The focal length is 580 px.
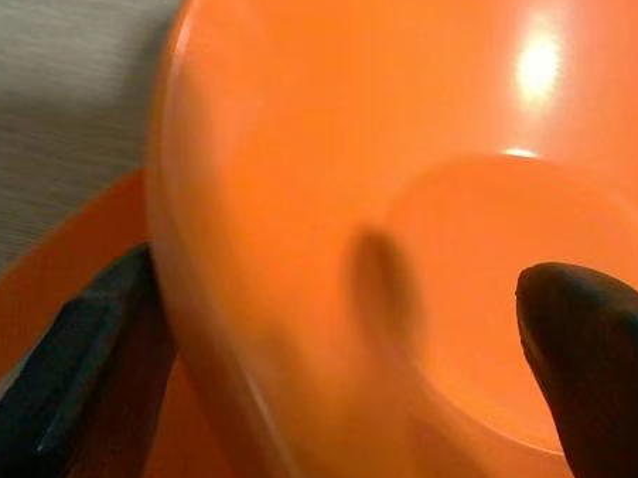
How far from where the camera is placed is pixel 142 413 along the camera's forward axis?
7.9cm

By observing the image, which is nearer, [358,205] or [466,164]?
[358,205]

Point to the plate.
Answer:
(20,320)

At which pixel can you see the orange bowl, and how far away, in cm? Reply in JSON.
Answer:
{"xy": [444, 177], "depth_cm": 16.7}

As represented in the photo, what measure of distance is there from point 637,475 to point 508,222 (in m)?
0.098

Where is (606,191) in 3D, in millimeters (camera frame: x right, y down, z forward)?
(87, -14, 175)

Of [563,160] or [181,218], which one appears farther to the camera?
[563,160]

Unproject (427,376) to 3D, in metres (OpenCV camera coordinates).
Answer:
(0.024, 0.031, 0.130)

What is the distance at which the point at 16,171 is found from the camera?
176mm

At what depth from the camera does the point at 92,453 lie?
6.5 cm

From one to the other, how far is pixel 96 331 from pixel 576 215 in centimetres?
14.5

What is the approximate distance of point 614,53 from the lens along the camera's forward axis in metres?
0.173

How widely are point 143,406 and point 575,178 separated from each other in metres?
0.147

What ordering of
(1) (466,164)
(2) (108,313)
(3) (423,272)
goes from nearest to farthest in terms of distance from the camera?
(2) (108,313)
(3) (423,272)
(1) (466,164)

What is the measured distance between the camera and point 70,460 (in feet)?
0.199

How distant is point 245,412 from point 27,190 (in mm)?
135

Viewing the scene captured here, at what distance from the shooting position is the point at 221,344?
0.235ft

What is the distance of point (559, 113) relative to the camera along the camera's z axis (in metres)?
0.176

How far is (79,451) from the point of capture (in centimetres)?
6.3
